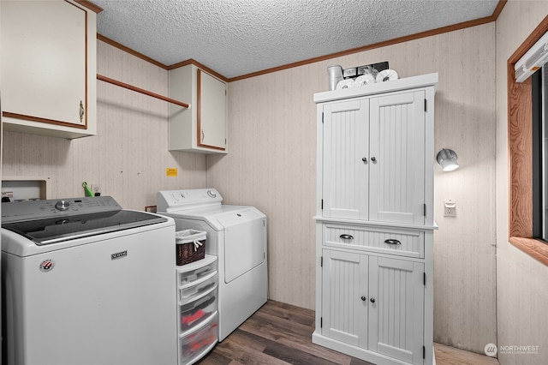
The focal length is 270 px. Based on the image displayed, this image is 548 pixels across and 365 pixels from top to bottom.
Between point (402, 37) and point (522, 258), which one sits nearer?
point (522, 258)

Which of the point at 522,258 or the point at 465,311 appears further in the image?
the point at 465,311

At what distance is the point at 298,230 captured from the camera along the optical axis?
2756 millimetres

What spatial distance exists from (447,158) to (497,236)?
2.23ft

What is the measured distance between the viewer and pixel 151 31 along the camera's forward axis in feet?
6.88

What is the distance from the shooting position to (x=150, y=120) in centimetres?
257

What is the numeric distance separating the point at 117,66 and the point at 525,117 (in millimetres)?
3007

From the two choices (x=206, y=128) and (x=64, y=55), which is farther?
(x=206, y=128)

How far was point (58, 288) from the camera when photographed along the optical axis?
121cm

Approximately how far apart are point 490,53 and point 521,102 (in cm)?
55

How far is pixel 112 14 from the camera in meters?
1.88

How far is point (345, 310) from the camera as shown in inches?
80.7

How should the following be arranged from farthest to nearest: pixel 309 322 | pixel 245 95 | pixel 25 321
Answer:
pixel 245 95 → pixel 309 322 → pixel 25 321

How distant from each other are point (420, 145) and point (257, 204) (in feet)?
5.66

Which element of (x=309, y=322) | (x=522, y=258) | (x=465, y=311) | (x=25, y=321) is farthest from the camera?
(x=309, y=322)

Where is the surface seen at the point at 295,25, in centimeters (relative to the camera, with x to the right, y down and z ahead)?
(17, -120, 205)

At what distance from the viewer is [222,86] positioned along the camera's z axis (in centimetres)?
303

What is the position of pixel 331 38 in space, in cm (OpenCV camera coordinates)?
(48, -120, 225)

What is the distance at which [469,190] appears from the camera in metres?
2.07

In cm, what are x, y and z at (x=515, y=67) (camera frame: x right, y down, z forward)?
(149, -71, 166)

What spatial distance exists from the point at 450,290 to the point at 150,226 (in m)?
2.27

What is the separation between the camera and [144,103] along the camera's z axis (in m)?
2.52

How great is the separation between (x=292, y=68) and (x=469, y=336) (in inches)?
109
